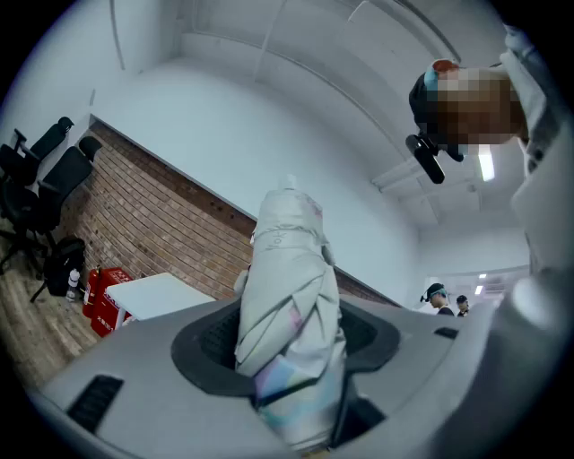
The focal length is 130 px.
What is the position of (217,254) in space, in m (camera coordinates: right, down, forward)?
(-0.541, 0.192, 0.970)

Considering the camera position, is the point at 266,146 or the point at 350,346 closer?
the point at 350,346

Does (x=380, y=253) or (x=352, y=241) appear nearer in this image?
(x=352, y=241)

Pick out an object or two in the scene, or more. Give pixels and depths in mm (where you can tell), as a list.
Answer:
- umbrella (292, 286): 81 mm
- red box (103, 296)

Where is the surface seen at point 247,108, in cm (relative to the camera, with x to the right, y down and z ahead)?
(-44.7, -133.7, 117.3)

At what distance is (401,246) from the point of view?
6.019 ft

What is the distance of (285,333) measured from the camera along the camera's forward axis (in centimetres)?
6.6

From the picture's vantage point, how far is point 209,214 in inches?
39.35

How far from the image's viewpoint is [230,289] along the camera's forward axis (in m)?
0.96

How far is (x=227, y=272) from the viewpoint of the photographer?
0.97 meters

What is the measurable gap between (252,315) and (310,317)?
0.04 metres

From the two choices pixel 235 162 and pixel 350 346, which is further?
pixel 235 162

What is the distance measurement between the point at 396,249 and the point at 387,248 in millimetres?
329

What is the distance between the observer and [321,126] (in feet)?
5.13

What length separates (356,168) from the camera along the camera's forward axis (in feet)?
5.48

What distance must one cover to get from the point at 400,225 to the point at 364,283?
140.7cm

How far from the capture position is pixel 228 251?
3.300 ft

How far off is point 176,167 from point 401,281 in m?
3.08
